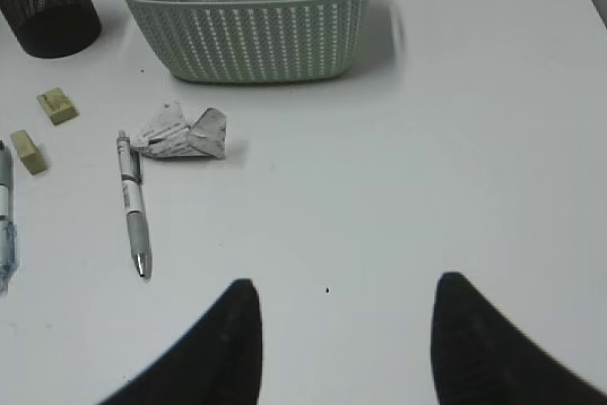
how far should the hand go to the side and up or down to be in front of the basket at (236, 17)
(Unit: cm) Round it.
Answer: Left: 8 centimeters / up: 2 centimeters
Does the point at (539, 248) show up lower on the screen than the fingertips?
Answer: No
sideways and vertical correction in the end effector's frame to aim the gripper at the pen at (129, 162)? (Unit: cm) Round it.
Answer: Left: 17 centimeters / down: 8 centimeters
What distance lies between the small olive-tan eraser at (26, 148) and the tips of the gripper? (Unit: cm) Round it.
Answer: 41 centimeters
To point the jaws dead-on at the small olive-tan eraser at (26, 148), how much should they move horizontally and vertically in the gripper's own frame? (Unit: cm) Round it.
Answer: Left: 24 centimeters / down: 7 centimeters
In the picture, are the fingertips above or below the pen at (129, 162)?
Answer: Below
